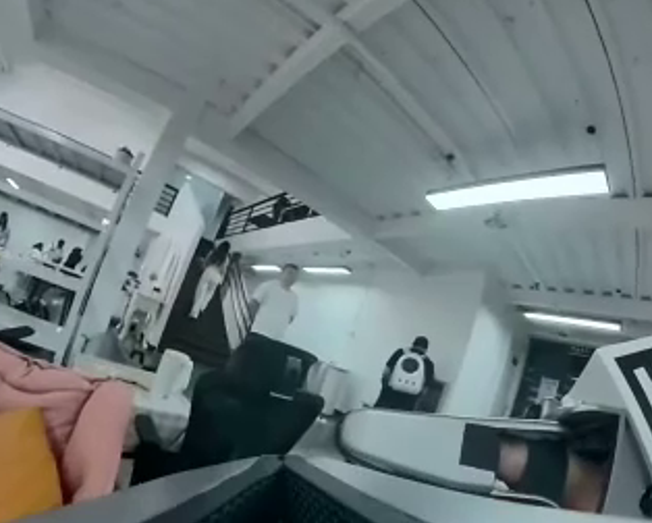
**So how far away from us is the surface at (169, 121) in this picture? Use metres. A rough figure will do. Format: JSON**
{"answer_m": 2.33}

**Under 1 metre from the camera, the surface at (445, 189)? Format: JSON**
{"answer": false}

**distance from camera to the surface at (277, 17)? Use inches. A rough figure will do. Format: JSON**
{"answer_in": 64}

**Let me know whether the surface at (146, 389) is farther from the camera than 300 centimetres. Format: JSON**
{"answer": false}

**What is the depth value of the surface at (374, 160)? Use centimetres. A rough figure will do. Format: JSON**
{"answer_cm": 277}

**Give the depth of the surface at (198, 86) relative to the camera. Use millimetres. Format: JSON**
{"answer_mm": 2339}

